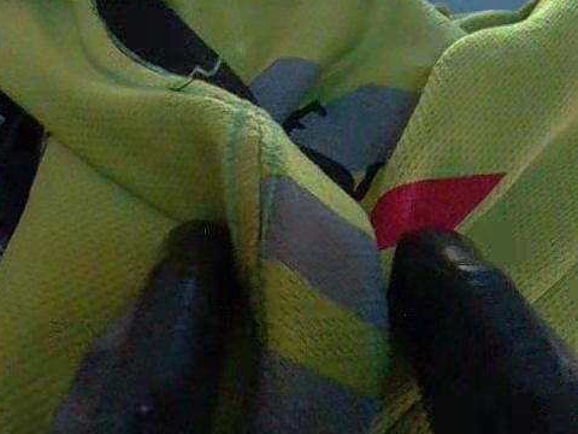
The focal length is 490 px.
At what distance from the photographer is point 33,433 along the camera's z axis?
8.0cm

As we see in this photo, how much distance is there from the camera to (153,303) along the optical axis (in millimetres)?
70

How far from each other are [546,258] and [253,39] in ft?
0.291

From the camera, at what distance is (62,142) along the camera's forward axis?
10.6cm

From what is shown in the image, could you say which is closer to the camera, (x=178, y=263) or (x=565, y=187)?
(x=178, y=263)

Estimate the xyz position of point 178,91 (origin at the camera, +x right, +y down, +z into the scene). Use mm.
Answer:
(-20, -23, 91)

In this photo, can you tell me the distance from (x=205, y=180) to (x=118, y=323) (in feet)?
0.096

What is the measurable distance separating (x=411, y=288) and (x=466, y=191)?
2.7cm

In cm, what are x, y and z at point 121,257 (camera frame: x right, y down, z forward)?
(-3.2, 0.8, 9.3)

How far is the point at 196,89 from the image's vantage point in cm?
10.0

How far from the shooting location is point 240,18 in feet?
0.441

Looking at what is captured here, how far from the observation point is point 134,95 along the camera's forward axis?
92mm

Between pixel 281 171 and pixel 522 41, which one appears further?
pixel 522 41

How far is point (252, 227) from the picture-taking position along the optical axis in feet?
0.244

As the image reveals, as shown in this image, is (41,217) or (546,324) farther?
(41,217)

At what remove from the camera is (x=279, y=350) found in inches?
2.78

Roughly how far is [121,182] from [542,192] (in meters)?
0.088

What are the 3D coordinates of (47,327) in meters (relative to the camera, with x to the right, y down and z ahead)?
(-0.042, 0.019, 0.085)

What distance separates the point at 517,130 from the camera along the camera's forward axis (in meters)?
0.103

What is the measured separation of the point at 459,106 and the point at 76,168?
81mm
